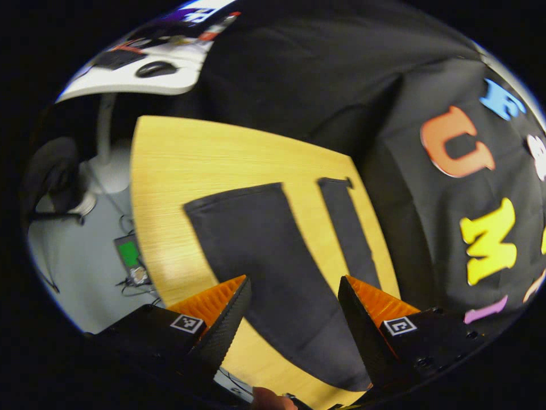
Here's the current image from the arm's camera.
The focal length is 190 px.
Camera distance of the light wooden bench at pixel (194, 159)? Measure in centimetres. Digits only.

23.7

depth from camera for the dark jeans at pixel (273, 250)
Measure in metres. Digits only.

0.257

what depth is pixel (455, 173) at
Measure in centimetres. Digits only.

38.5

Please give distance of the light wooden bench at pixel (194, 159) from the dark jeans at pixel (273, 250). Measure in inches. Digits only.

7.4

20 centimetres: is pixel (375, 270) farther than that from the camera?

yes

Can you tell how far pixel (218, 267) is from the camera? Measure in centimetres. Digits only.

19.7

